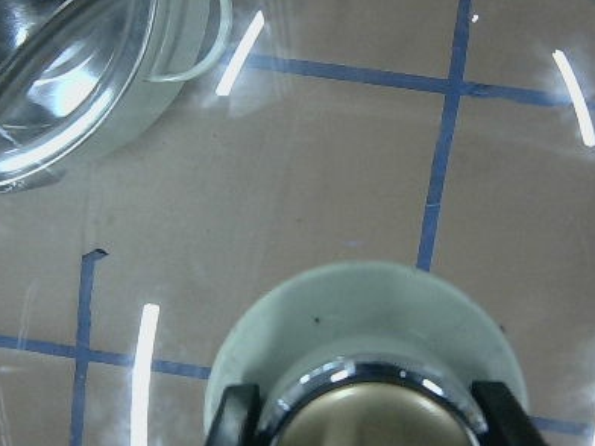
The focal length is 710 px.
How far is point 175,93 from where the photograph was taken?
1.578 feet

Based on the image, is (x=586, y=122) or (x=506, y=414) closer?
(x=506, y=414)

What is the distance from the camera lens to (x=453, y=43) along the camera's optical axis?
1.534 feet

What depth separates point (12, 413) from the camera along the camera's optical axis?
0.54 meters

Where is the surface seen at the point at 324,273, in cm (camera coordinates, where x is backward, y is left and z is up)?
(-16.1, -0.6, -1.1)

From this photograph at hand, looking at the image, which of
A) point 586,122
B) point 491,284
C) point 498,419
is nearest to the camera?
point 498,419

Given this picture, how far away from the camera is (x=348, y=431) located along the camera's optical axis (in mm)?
134

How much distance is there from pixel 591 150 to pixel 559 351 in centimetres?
14.7

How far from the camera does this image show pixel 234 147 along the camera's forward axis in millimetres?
495

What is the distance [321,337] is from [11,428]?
454 millimetres

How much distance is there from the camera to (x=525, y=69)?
0.47 metres

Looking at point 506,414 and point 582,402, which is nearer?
point 506,414

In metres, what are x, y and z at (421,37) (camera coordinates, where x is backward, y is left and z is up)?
(-0.468, -0.084, 0.126)

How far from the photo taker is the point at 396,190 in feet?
1.63

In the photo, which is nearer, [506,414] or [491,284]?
[506,414]

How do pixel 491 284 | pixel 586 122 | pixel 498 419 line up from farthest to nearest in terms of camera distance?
pixel 491 284
pixel 586 122
pixel 498 419

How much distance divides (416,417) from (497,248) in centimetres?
38.7

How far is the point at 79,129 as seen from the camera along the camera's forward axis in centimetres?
37.0

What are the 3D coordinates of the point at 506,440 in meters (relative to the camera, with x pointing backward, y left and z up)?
(-0.134, -0.039, -0.040)

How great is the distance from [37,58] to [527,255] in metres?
0.39

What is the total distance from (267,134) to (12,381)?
10.55 inches

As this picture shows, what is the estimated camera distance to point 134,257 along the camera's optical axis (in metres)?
0.52

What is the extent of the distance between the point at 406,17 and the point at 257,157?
0.460ft
